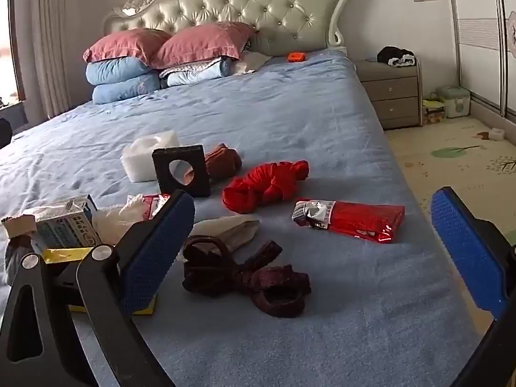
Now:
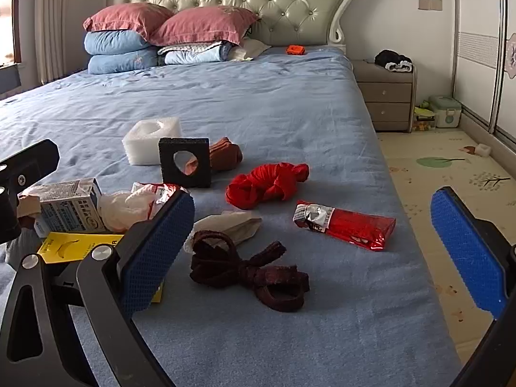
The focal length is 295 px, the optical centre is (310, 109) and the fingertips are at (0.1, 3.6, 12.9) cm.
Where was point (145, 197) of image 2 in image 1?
[138, 208]
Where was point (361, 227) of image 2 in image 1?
[365, 218]
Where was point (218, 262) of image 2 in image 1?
[211, 268]
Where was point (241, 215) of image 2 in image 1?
[236, 218]
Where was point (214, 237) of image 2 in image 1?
[205, 241]
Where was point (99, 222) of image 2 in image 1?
[95, 238]
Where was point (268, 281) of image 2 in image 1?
[263, 285]
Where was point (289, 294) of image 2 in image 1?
[287, 298]
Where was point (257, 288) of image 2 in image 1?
[253, 294]
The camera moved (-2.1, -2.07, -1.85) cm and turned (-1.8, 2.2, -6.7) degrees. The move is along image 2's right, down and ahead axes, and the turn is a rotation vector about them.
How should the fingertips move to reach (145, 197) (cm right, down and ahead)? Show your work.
Same point in image 1: (138, 208)
Lens distortion: too large to triangulate
Depth ~ 25.9 cm
Right of the camera ~ -17.0 cm
Down from the camera ~ 9.1 cm
From the fingertips = (right, down, depth) - fingertips = (-17.0, 9.1, 25.9) - (0.1, 3.6, 12.9) = (-17.1, 5.5, 13.0) cm
Would closing now pinch that exact spot? no
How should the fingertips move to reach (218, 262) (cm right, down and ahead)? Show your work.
Same point in image 1: (211, 268)
Lens distortion: too large to triangulate
Depth ~ 21.0 cm
Right of the camera ~ -7.6 cm
Down from the camera ~ 12.6 cm
From the fingertips = (right, down, depth) - fingertips = (-7.6, 12.6, 21.0) - (0.1, 3.6, 12.9) = (-7.7, 9.0, 8.1) cm
Would closing now pinch that exact spot? no
